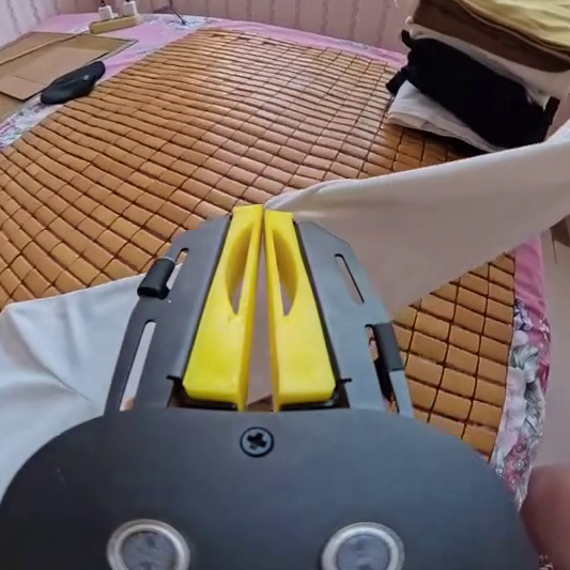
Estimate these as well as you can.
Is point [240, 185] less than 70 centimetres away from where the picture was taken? Yes.
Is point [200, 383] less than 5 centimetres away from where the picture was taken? No.
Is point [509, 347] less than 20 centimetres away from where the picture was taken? No.
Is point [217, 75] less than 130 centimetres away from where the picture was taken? Yes.
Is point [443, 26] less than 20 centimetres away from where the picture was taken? No.
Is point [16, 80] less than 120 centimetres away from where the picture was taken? Yes.
